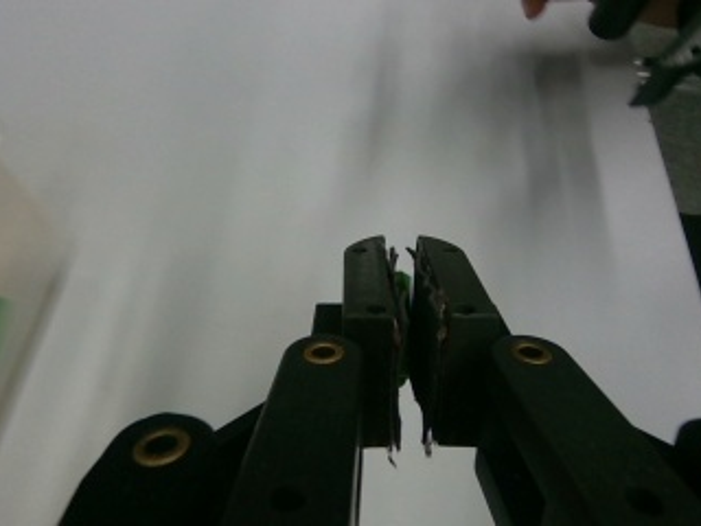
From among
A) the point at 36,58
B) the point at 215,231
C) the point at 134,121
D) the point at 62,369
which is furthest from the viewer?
the point at 36,58

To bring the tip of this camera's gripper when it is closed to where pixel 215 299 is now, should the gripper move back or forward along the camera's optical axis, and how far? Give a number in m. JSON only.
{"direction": "forward", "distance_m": 0.103}

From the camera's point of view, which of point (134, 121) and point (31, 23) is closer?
point (134, 121)

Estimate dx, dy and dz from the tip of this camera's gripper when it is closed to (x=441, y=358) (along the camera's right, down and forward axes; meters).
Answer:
(0.004, 0.008, -0.036)

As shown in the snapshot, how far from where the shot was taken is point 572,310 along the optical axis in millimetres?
216

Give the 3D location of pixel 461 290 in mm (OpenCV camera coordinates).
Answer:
(19, 5, 83)

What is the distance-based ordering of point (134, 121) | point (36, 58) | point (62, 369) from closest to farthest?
point (62, 369) < point (134, 121) < point (36, 58)

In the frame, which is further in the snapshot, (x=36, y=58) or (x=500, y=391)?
(x=36, y=58)

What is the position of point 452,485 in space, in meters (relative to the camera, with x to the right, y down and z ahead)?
(0.039, 0.085, 0.181)

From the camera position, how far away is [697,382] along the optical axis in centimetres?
20.0

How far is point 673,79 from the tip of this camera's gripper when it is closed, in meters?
0.119

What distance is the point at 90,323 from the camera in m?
0.211

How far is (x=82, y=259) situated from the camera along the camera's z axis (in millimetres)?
226

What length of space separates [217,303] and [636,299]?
0.632 feet

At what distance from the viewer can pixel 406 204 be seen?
24.2 centimetres

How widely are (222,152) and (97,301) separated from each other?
3.89 inches

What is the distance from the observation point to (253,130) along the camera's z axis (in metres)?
0.265

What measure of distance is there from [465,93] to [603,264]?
0.126 metres

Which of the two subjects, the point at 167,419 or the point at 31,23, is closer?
the point at 167,419

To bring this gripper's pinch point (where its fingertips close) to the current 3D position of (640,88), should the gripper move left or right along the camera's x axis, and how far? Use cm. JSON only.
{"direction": "right", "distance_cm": 8.6}

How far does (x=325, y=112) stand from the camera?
272 mm

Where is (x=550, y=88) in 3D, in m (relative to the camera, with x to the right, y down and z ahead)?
(0.120, -0.104, 0.282)

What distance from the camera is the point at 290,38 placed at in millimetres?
302

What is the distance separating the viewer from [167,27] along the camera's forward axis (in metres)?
0.306

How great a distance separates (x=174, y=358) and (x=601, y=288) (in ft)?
0.642

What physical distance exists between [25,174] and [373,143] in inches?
7.28

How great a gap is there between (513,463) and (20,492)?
19.3 cm
